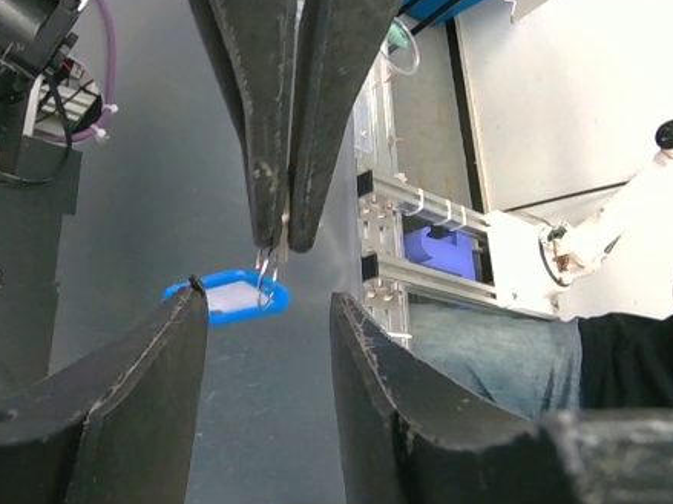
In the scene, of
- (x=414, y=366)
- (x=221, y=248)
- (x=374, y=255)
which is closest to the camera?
(x=414, y=366)

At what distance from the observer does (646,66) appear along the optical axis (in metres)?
2.141

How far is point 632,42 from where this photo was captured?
2.190 m

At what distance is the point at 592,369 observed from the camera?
0.975 m

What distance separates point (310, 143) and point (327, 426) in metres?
0.576

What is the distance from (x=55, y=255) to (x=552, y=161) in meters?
2.160

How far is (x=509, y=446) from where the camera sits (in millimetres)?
39

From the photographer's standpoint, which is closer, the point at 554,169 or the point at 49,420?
the point at 49,420

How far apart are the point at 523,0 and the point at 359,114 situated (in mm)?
340

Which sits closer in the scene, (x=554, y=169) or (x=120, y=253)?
(x=120, y=253)

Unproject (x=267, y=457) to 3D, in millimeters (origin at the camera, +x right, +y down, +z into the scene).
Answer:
(-69, 203, 600)

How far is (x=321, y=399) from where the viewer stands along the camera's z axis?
669 mm

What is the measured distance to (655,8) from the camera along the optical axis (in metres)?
2.148

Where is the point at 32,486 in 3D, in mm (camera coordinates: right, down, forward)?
(-26, 20, 49)

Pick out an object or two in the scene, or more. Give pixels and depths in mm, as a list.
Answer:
- blue tag (230,299): 170 mm

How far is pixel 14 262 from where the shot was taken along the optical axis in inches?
18.67

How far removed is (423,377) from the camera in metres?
0.092

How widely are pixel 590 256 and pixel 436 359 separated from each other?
27.5 centimetres
